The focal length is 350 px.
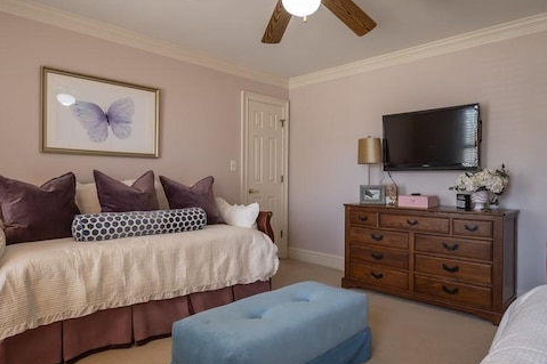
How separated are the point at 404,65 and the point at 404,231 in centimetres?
176

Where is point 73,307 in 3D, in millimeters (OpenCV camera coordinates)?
(-1158, 729, 2080)

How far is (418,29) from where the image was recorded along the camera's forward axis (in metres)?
3.08

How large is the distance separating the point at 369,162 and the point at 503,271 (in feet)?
4.99

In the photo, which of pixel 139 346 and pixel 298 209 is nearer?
pixel 139 346

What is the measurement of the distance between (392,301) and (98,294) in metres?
2.33

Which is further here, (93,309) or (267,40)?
(267,40)

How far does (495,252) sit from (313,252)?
7.31 ft

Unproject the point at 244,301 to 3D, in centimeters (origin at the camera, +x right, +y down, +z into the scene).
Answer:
(-15, 64, 189)

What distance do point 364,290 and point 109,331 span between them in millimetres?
2255

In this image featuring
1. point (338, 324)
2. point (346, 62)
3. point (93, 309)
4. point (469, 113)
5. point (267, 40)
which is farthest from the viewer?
point (346, 62)

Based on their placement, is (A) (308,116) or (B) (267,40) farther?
(A) (308,116)

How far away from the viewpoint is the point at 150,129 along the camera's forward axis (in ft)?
11.4

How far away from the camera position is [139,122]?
340 cm

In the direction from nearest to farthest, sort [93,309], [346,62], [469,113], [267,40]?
[93,309], [267,40], [469,113], [346,62]

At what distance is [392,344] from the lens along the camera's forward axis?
2.28m

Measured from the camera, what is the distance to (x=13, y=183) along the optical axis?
7.91 ft

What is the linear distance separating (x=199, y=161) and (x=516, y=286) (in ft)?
10.6

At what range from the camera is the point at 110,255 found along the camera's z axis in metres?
2.25

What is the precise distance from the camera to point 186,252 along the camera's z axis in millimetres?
2537

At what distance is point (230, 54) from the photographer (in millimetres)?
3800

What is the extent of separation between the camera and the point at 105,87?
10.4ft

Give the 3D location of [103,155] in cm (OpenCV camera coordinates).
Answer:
(-152, -24, 319)
